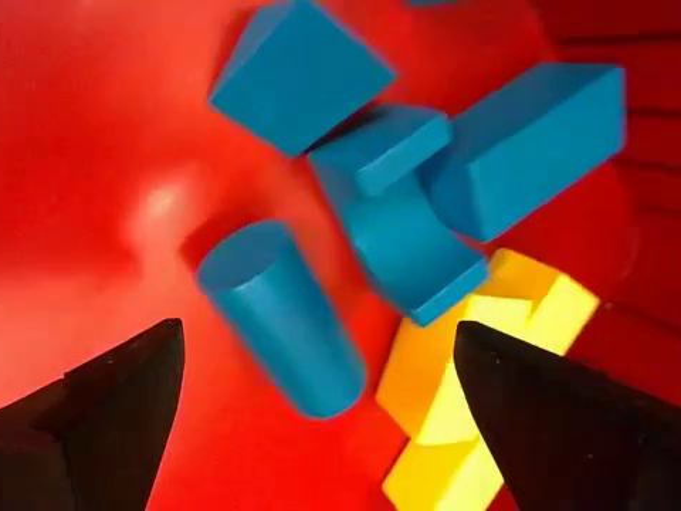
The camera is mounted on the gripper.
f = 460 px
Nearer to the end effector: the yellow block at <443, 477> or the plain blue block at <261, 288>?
The plain blue block.
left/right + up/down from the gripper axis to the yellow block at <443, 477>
Right 61 mm, down 100 mm.
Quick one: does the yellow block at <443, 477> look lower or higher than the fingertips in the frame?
Lower.
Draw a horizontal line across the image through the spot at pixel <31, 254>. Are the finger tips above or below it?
Below.
